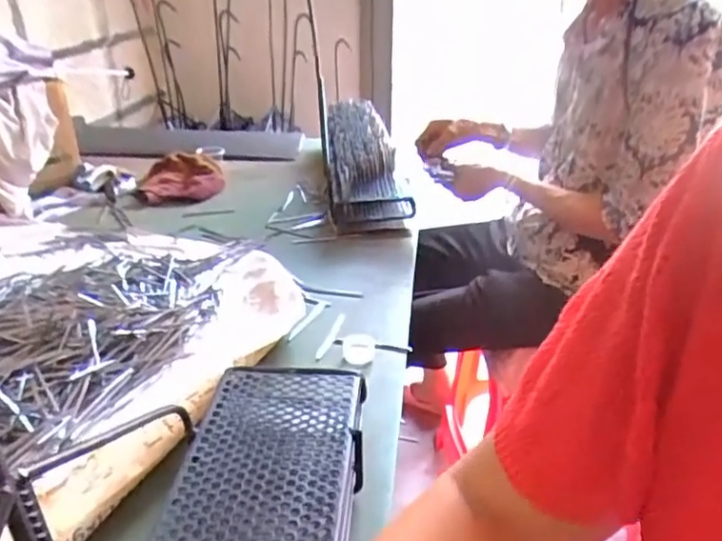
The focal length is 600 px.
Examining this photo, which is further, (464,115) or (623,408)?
(464,115)

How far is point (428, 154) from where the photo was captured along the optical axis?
1110 millimetres

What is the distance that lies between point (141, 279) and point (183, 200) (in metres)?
0.420

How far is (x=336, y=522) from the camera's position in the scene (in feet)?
1.513

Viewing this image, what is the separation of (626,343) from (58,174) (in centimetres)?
132.5

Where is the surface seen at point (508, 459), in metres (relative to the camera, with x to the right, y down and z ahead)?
(0.077, 0.099, 0.314)

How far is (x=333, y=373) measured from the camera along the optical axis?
62.3 centimetres

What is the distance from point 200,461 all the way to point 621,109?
75.8 centimetres

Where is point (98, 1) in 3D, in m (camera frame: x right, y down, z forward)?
(-0.918, -0.941, 2.107)

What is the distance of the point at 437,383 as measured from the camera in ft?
5.080

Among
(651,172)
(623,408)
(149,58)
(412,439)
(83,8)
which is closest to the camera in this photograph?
(623,408)

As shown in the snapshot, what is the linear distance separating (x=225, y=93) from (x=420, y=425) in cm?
146.8

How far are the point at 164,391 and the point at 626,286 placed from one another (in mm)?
607

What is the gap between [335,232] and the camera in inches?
44.02

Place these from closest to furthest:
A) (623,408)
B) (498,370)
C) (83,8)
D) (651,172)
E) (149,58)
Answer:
(623,408)
(651,172)
(498,370)
(83,8)
(149,58)

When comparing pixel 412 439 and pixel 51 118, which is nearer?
pixel 51 118

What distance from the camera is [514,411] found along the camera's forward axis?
0.321 m

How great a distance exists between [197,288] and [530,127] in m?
0.754

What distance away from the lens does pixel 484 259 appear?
120.8 cm

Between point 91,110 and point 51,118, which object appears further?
point 91,110

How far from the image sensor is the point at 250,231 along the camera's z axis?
4.221ft

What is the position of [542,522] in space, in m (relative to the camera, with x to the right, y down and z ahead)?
(0.097, 0.134, 0.321)

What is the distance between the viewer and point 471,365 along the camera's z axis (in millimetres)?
1431
